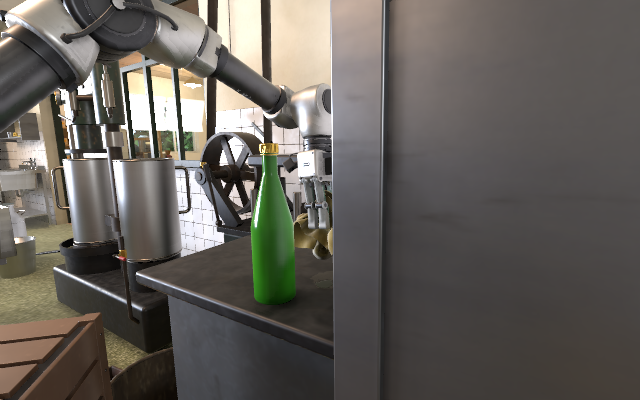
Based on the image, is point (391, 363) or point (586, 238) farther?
point (391, 363)

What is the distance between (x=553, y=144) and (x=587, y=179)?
2.9 cm

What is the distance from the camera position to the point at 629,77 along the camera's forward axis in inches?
7.27

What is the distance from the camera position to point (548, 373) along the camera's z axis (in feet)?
0.749

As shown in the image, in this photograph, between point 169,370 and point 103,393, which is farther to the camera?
point 169,370

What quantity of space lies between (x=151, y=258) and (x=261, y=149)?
175.3cm

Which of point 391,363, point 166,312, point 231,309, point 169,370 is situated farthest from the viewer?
point 166,312

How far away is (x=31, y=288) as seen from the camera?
2.811 meters

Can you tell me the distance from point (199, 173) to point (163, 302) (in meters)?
0.798

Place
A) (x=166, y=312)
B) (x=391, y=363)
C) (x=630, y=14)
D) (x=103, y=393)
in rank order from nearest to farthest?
(x=630, y=14) → (x=391, y=363) → (x=103, y=393) → (x=166, y=312)

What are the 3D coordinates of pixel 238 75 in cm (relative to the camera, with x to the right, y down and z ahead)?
(-14.8, -22.7, 58.6)

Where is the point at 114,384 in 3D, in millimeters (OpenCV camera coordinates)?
(-680, 611, 1065)

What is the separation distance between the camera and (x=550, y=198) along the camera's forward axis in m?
0.213

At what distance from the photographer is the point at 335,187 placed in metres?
0.291

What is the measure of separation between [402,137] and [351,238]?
9.8 centimetres

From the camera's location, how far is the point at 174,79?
313.7 centimetres

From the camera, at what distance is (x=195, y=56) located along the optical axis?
0.518 metres

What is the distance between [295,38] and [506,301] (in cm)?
240.7

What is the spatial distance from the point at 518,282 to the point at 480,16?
0.615 ft

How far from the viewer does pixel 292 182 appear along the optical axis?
2480 mm

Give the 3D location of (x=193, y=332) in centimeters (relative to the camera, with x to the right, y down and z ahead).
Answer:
(-28.6, 30.0, 72.8)

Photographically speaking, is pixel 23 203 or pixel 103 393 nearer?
pixel 103 393

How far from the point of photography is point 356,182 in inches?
10.97
